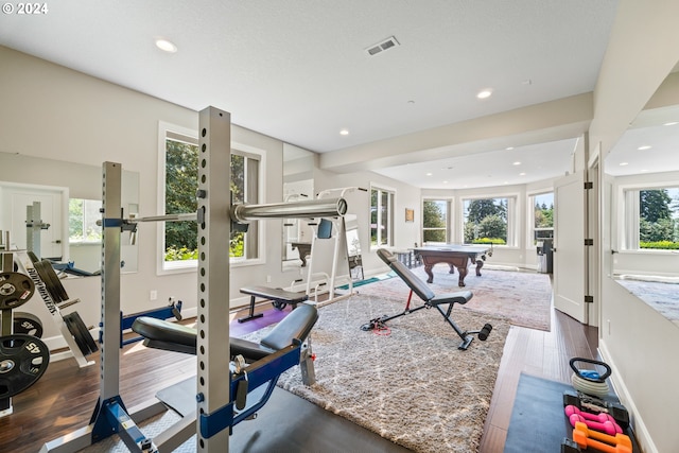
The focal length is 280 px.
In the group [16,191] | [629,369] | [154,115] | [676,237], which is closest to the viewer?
[676,237]

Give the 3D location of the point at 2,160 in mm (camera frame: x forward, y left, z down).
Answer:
(2424, 2906, -568)

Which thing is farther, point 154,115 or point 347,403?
point 154,115

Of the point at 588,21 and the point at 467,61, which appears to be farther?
the point at 467,61

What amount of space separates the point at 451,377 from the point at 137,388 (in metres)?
2.32

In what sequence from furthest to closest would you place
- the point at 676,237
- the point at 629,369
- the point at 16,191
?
the point at 16,191, the point at 629,369, the point at 676,237

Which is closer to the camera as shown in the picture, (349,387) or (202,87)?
(349,387)

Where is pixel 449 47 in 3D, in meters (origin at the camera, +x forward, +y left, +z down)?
(2.43, -0.95, -1.55)

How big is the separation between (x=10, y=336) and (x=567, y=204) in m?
5.56

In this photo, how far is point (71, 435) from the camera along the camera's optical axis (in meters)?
1.45

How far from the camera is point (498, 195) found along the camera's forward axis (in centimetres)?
938

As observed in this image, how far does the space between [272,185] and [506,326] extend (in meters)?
3.88

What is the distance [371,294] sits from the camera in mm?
4988

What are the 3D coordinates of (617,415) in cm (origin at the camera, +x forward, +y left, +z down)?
(166, -165, 112)

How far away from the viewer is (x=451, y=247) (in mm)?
6738

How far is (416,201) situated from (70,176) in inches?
346

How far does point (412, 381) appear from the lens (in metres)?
2.10

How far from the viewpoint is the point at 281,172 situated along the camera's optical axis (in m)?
4.87

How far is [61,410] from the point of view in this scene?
1.80 meters

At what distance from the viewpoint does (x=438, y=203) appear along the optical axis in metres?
10.4

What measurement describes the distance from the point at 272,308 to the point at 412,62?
3609 mm

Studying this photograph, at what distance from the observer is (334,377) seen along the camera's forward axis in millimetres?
2152

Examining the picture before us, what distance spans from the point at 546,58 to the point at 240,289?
4.31 meters
